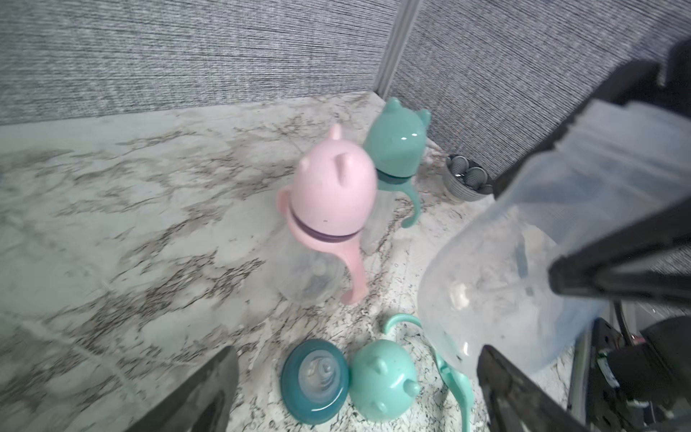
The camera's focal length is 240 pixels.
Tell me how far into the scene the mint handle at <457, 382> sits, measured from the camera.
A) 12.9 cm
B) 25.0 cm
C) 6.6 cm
B) 25.0 cm
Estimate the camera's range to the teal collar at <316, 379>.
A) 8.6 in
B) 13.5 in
A) 8.6 in
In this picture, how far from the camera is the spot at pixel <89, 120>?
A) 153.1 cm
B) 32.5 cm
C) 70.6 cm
B) 32.5 cm
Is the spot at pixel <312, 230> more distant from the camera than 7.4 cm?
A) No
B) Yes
B) Yes
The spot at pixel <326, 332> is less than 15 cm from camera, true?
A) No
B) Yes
A) No
